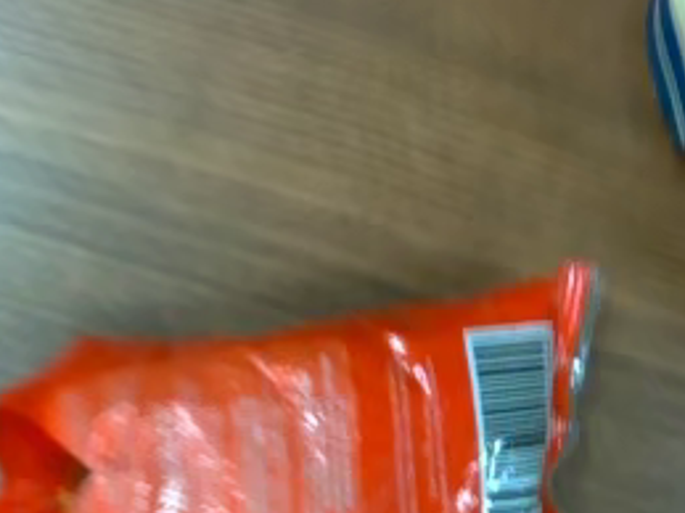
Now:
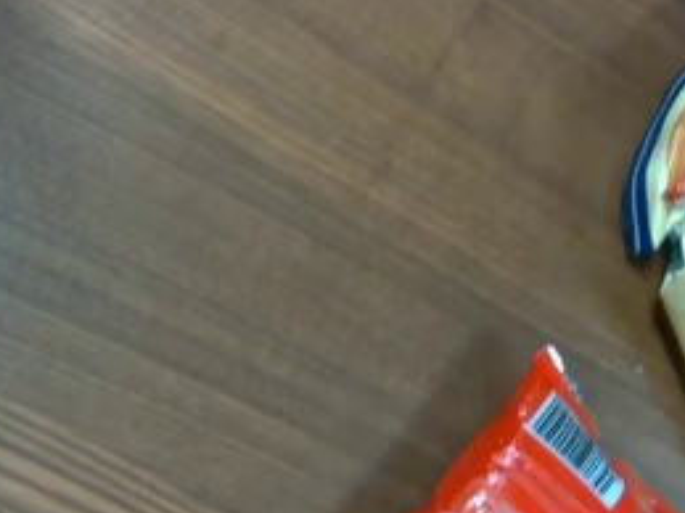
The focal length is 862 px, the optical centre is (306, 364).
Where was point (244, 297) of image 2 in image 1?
[16, 355]
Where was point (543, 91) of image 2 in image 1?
out of view
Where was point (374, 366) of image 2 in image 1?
hidden
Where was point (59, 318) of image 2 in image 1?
out of view
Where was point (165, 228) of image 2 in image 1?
out of view
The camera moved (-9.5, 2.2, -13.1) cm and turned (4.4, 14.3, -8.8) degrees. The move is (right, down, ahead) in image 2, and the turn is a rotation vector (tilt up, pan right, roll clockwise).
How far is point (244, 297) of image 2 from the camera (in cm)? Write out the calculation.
Match in image 1: (16, 355)
Lens distortion: small
Without the rotation = (16, 355) rotated by (-4.4, -14.3, 8.8) degrees = (-250, 356)
Disparity in x = -250 - 244 = -494 px
Pixels from centre = -250 - 306 = -556 px
Depth = (focal length × move right - pixels from centre × move ahead) / disparity = (862 × (-9.5) - (-556) × (-13.1)) / (-494) = (-8189 - 7283.6) / (-494) = -15472.6 / (-494) = 31.3 cm
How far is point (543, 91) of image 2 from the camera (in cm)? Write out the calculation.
Match in image 1: out of view, so can't triangulate
Depth ≈ 34.2 cm
